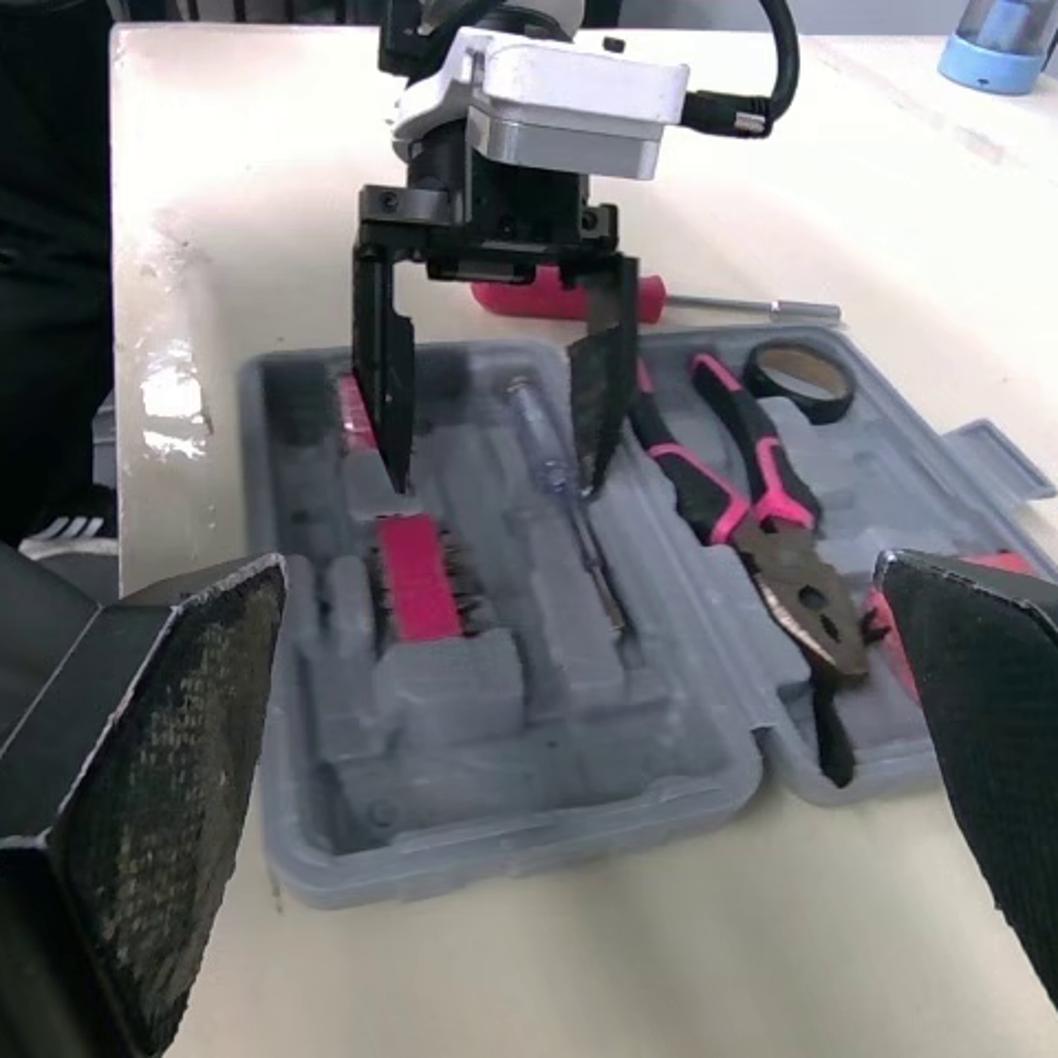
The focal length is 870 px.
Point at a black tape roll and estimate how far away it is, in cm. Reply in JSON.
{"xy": [801, 373], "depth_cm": 33.9}
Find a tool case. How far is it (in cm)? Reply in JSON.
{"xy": [536, 743], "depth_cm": 21.6}
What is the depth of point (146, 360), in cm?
33.1
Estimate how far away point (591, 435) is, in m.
0.275
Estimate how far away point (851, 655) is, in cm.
23.9
